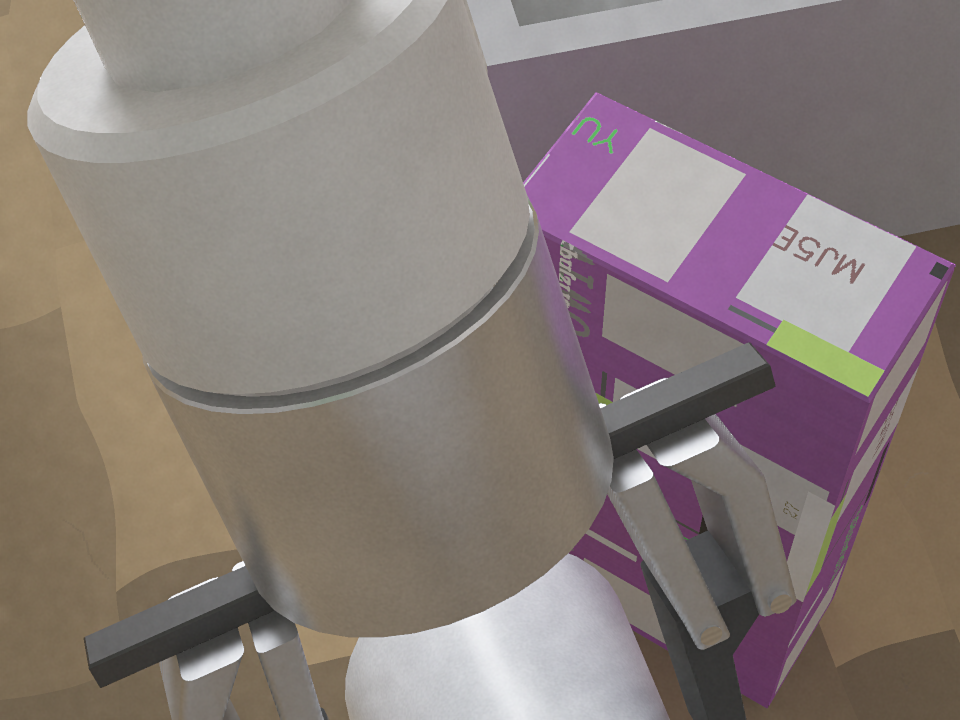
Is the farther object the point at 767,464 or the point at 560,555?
the point at 767,464

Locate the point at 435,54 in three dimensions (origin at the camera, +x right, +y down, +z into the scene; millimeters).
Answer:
(-6, -44, 256)

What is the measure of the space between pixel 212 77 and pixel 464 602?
0.10 m

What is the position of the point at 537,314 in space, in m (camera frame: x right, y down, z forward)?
(0.009, -0.007, 0.285)

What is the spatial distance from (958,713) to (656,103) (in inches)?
7.49

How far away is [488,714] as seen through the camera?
0.37m

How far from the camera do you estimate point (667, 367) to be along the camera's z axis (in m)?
0.39

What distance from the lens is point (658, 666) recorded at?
1.657 ft

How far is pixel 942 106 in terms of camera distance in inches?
20.86

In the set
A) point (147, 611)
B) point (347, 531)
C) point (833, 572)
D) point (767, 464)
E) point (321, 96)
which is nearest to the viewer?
point (321, 96)

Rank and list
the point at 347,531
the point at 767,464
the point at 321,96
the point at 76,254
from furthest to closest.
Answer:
the point at 76,254 > the point at 767,464 > the point at 347,531 > the point at 321,96

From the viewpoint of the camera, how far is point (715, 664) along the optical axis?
352 mm

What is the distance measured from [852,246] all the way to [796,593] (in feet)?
0.33

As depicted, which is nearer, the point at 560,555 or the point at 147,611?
the point at 560,555

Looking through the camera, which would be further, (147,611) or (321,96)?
(147,611)

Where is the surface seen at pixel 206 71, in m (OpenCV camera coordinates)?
(-0.039, -0.041, 0.252)

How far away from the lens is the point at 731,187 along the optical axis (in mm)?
386

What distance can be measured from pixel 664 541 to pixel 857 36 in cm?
21.8

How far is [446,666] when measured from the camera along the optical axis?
381mm

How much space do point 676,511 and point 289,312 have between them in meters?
0.20

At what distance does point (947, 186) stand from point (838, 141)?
0.179 ft

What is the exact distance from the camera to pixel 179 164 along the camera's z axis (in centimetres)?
24.6

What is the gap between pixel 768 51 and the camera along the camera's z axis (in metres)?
0.49
